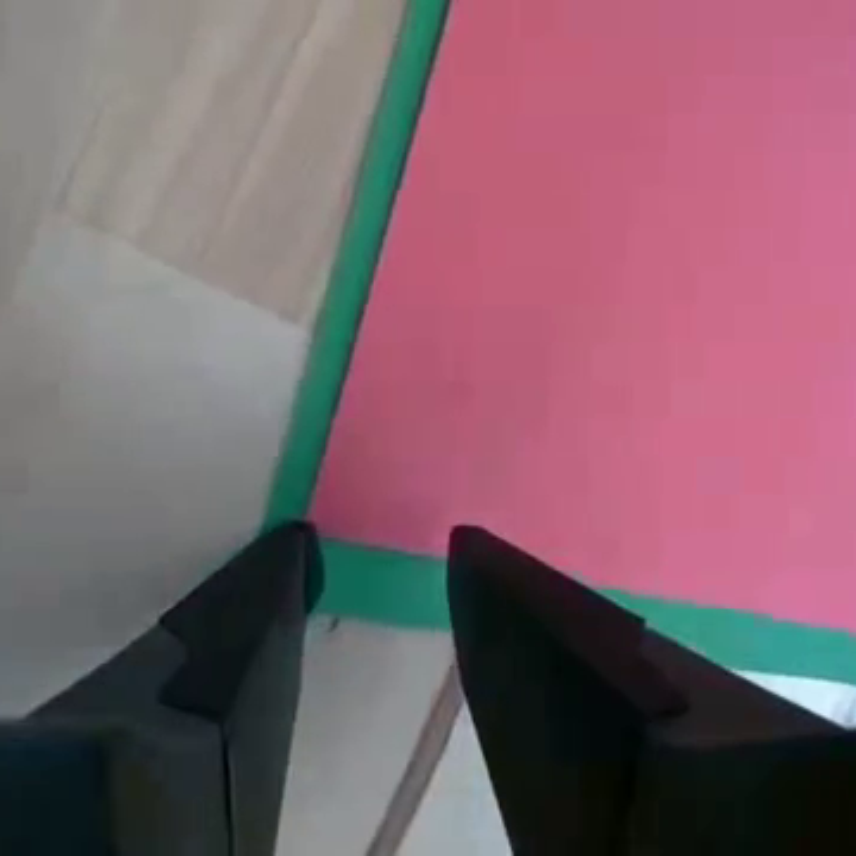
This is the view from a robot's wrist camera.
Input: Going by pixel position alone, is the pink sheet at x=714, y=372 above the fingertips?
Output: Yes.
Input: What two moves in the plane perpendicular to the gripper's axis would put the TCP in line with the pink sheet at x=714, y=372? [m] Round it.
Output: The gripper should go 0.06 m right and 0.02 m up.
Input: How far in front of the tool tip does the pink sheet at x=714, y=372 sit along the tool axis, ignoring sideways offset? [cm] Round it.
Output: Still 3 cm.
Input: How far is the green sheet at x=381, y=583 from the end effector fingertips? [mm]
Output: Around 3 mm to the green sheet at x=381, y=583.
